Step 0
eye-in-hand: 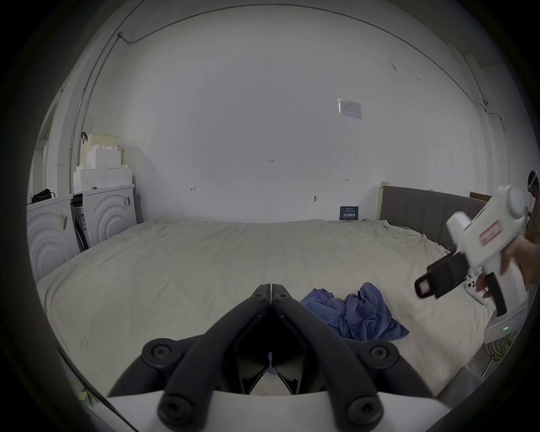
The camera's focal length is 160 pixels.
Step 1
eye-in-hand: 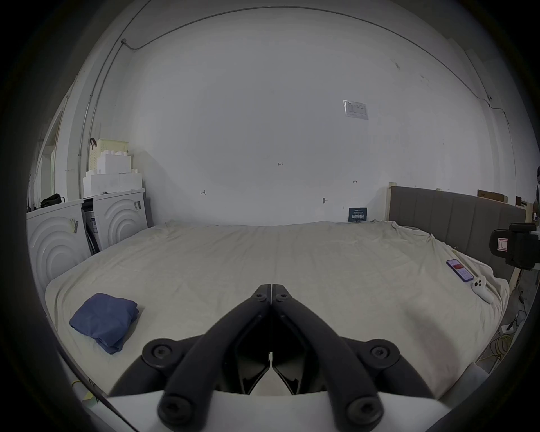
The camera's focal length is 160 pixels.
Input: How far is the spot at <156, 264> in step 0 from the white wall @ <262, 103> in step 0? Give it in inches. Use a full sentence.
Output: The white wall @ <262, 103> in step 0 lies at a distance from the spot at <156, 264> in step 0 of about 49.8 inches.
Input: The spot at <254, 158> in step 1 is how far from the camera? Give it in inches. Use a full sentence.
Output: From the lens, the spot at <254, 158> in step 1 is about 46.1 inches away.
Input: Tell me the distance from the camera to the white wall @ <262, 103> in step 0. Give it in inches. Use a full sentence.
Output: The camera sees the white wall @ <262, 103> in step 0 at a depth of 41.2 inches.
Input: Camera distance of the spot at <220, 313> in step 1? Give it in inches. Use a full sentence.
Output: The camera sees the spot at <220, 313> in step 1 at a depth of 13.4 inches.
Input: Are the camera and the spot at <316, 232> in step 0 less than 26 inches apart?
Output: No.
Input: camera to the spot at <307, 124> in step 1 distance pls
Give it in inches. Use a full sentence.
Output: The scene depth at the spot at <307, 124> in step 1 is 42.9 inches.
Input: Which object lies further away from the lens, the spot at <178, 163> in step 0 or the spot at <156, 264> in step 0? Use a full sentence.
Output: Measured from the camera, the farther of the spot at <178, 163> in step 0 and the spot at <156, 264> in step 0 is the spot at <178, 163> in step 0.
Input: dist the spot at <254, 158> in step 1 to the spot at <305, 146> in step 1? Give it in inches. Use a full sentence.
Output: The Euclidean distance from the spot at <254, 158> in step 1 to the spot at <305, 146> in step 1 measures 15.7 inches.
